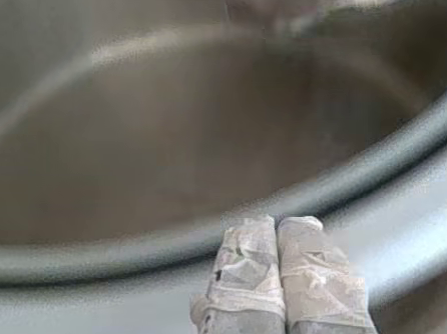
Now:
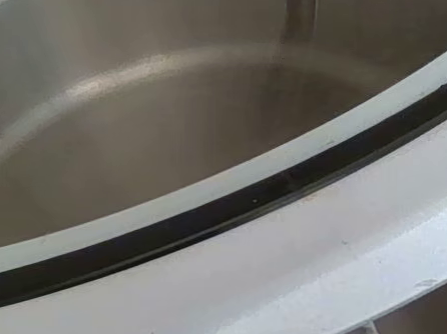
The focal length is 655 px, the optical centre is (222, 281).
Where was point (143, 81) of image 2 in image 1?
[153, 55]
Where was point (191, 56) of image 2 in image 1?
[199, 31]
